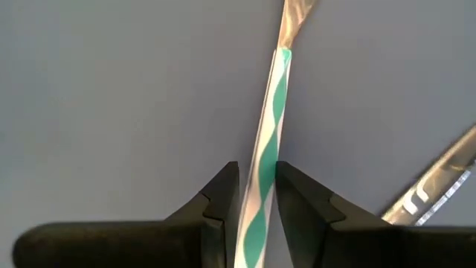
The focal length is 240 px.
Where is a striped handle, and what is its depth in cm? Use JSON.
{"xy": [258, 194], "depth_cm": 11.1}
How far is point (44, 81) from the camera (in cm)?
11.2
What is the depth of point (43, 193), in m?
0.12
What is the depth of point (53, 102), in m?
0.11
